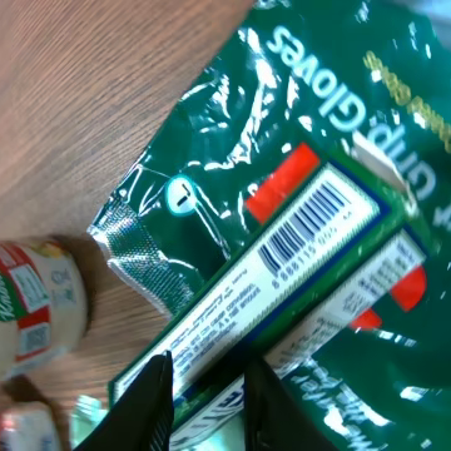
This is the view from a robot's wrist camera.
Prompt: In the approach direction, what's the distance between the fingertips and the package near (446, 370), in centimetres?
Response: That'd be 1.2 centimetres.

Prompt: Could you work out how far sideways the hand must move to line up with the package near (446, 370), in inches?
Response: From here, 2.5 inches right.

